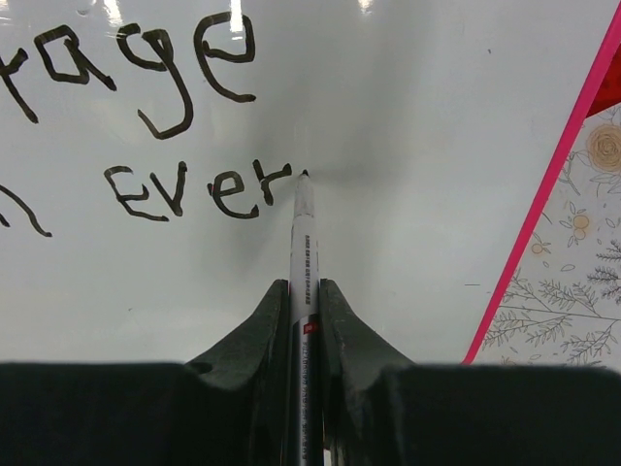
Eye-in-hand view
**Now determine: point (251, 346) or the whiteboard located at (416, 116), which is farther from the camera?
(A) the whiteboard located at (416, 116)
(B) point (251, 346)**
(A) the whiteboard located at (416, 116)

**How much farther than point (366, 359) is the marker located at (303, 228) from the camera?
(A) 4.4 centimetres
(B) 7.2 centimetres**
(B) 7.2 centimetres

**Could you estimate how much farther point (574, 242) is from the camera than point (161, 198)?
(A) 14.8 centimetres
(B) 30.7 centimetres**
(A) 14.8 centimetres

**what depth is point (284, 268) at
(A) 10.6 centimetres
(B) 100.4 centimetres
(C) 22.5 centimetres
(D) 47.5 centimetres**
(C) 22.5 centimetres

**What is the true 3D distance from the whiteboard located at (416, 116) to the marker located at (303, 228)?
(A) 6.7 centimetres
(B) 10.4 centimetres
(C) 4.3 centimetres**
(A) 6.7 centimetres

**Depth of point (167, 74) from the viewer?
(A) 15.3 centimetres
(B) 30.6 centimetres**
(A) 15.3 centimetres

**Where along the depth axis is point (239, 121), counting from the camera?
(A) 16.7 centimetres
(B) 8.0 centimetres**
(A) 16.7 centimetres

